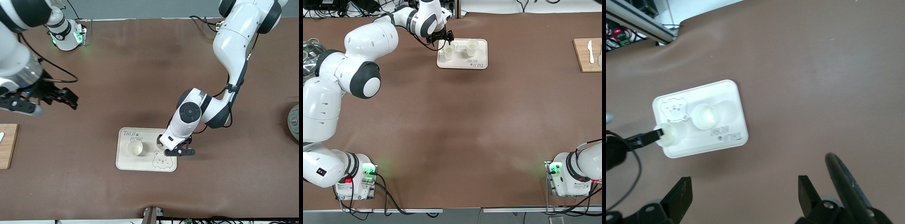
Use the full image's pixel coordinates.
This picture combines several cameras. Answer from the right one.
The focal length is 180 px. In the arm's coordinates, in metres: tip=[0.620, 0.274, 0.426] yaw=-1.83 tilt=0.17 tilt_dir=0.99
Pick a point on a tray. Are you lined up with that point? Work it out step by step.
Tray: pixel (735, 135)
Spot straight below the gripper: (772, 122)
Offset right in the image: about -0.125 m
Offset up in the image: about -0.043 m
Image right, in the arm's axes = (cos(yaw), sin(yaw)) = (cos(-1.83), sin(-1.83)) = (-0.256, -0.967)
Image up, in the arm's axes = (-sin(yaw), cos(yaw)) = (0.967, -0.256)
Move = offset right * image right + offset up * image up = -0.125 * (-0.256, -0.967) + (-0.043) * (0.967, -0.256) = (-0.010, 0.132) m
New position = tip + move = (0.620, 0.274) + (-0.010, 0.132) = (0.610, 0.406) m
Length of the move = sqrt((-0.010)^2 + 0.132^2) = 0.132 m
Lined up (within 0.02 m)? 0.132 >= 0.02, so no
